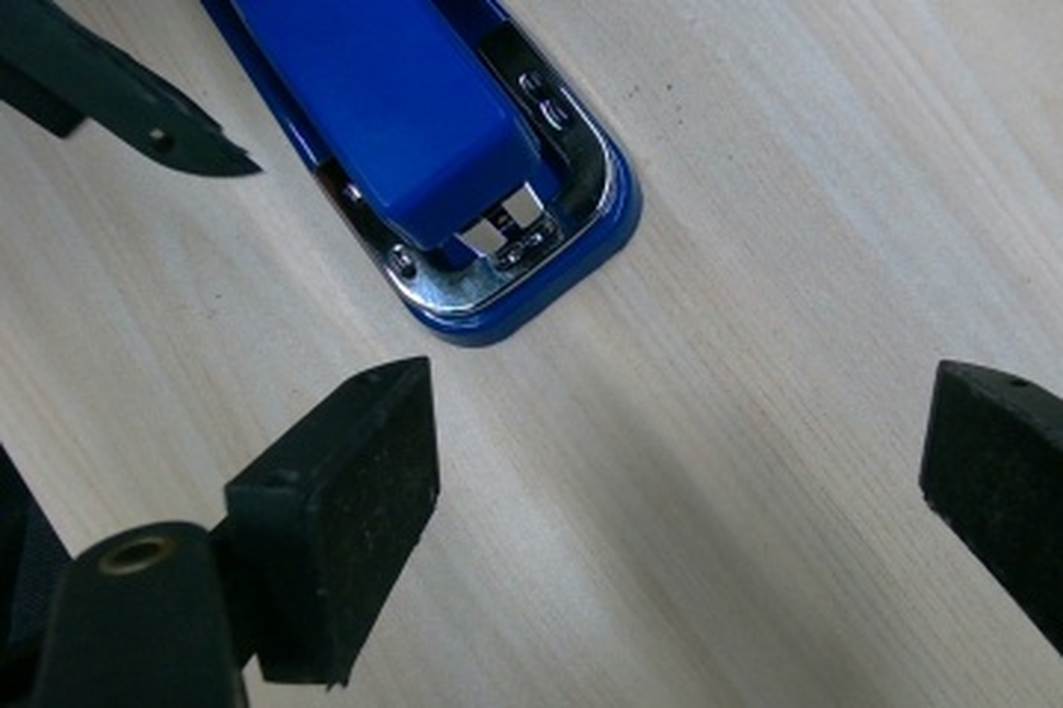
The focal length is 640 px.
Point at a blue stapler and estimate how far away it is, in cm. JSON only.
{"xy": [468, 163], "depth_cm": 8.7}
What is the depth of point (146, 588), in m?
0.053
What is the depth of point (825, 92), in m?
0.145
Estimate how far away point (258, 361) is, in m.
0.149
